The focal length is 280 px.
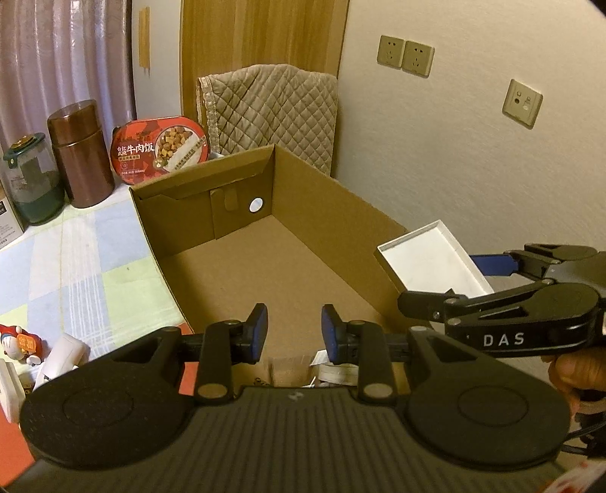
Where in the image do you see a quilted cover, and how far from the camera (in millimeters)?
(272, 114), 672 millimeters

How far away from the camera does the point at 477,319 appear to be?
0.364 feet

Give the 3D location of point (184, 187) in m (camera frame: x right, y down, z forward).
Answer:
(-0.141, -0.069, 0.333)

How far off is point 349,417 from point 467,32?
2.519ft

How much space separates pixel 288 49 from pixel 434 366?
0.798 metres

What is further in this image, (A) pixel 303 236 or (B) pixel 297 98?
(B) pixel 297 98

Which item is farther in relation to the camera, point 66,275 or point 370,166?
point 370,166

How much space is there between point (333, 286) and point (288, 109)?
0.523 metres

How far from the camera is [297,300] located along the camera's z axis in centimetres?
35.7

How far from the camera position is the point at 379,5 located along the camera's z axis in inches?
22.37

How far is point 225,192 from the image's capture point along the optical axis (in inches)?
14.97

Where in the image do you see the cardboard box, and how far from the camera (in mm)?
[341,212], 339 mm

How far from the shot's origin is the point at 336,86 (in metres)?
0.742

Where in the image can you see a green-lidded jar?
[32, 182]

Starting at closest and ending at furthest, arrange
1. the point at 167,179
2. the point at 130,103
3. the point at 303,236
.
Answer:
the point at 167,179
the point at 303,236
the point at 130,103

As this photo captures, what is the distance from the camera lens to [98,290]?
32.4 cm

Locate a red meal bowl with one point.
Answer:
(160, 150)

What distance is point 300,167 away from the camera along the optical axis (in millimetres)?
366

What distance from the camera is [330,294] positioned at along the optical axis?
14.54 inches

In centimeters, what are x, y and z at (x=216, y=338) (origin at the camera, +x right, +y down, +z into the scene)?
(-2.7, 3.2, 8.9)

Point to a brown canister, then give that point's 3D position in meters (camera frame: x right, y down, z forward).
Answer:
[81,152], at (-0.394, -0.164, 0.389)

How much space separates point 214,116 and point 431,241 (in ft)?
1.768

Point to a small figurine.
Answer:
(18,341)
